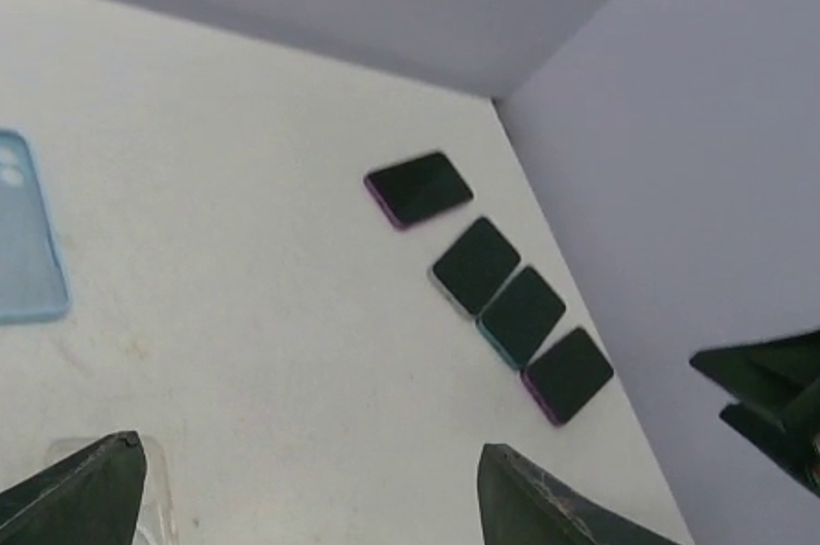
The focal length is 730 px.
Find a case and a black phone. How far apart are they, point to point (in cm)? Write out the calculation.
Case: at (0, 264), depth ≈ 47.9 cm
Black phone: at (476, 264), depth ≈ 77.2 cm
Difference in the image plane ≈ 37.6 cm
Depth difference = 77.2 − 47.9 = 29.3 cm
Distance = √(difference in the image plane² + depth difference²) = √(37.6² + 29.3²) = 47.7 cm
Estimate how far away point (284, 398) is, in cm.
56.3
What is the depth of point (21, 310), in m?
0.473
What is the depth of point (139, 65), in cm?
63.2
